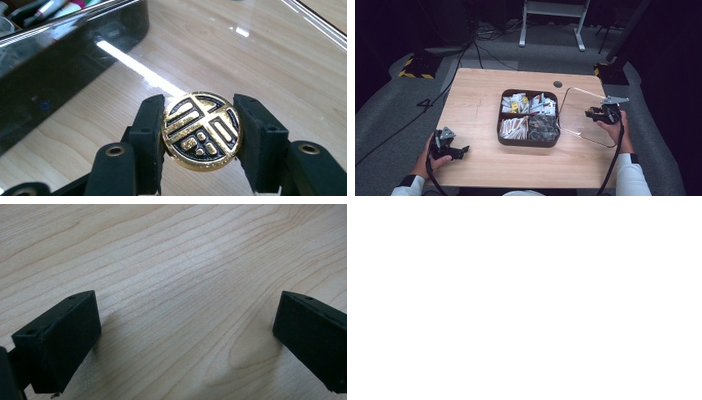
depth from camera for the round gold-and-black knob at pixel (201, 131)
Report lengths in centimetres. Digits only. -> 8.6
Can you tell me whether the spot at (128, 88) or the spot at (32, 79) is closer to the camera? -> spot at (32, 79)
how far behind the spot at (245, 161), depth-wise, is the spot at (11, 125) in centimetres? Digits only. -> 9.4
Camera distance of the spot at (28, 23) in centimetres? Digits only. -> 20.3
